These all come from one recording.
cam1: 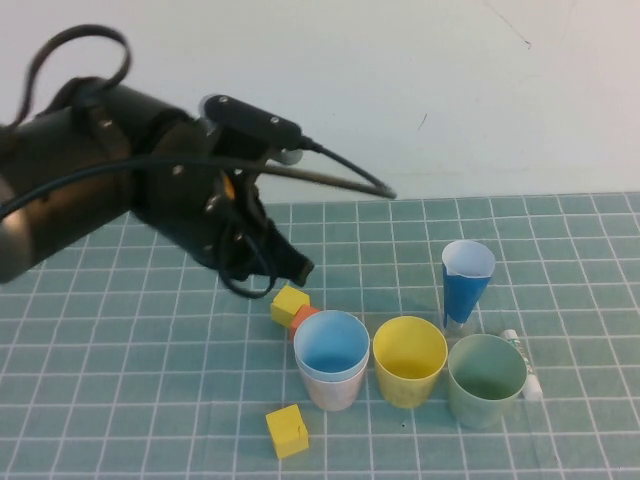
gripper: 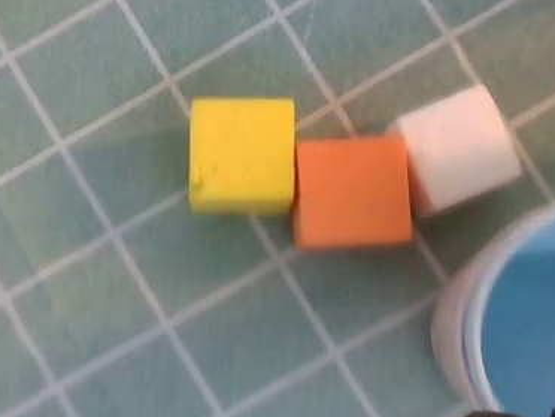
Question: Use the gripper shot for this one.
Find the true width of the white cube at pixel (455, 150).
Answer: That'd be about 35 millimeters.

